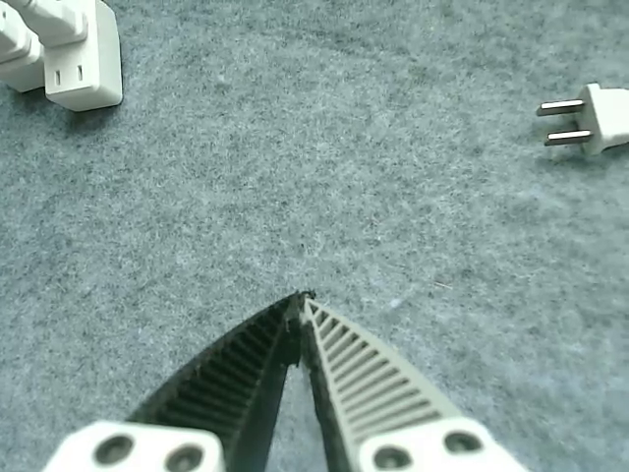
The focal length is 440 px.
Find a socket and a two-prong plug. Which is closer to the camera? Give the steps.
Socket: at (84, 64), depth: about 20.2 cm
Two-prong plug: at (590, 117), depth: about 15.7 cm
Comparison: 15.7 < 20.2
Closer to the camera: two-prong plug
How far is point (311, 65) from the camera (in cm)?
19.9
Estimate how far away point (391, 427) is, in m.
0.082
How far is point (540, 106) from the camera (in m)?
0.171
